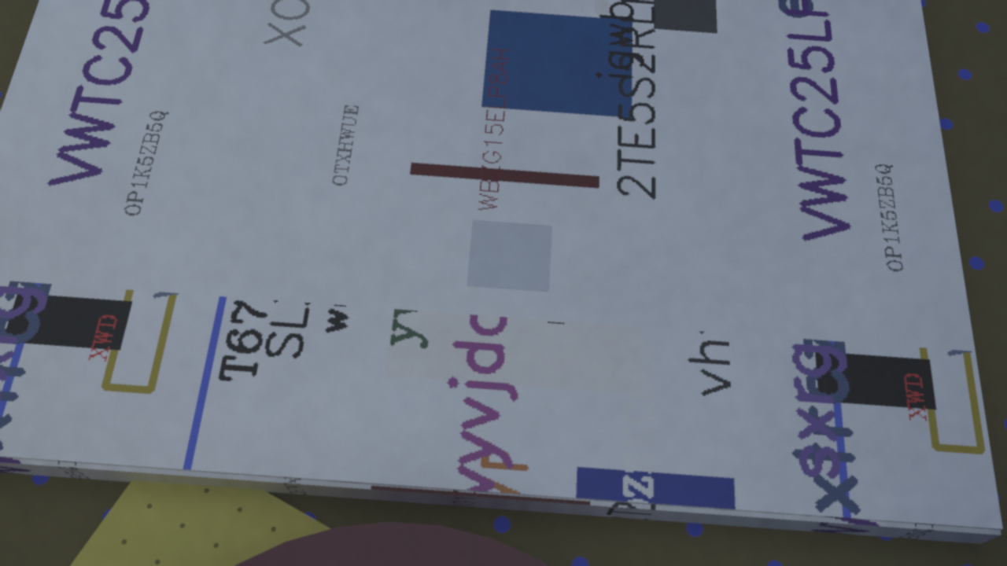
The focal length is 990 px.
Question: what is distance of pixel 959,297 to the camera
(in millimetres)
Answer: 220 millimetres

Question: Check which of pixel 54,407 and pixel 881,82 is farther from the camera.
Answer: pixel 881,82

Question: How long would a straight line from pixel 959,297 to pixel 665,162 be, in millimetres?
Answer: 72 millimetres

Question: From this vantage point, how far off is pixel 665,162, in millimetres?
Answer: 233 millimetres

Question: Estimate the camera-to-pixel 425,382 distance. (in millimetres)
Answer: 207 millimetres

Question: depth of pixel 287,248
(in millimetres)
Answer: 220 millimetres

